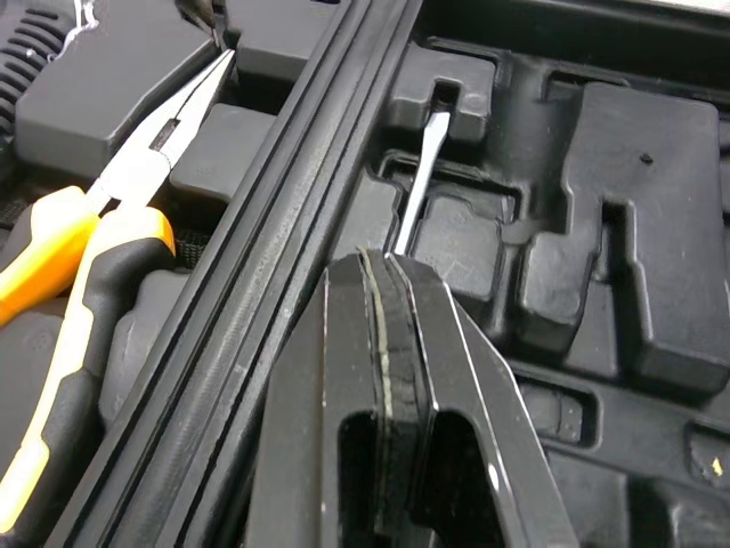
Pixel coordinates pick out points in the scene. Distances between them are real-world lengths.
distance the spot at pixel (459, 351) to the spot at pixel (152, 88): 12.1 centimetres
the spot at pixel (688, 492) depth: 8.7 centimetres
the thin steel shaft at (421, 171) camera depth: 12.3 centimetres
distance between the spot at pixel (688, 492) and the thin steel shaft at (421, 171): 9.3 centimetres
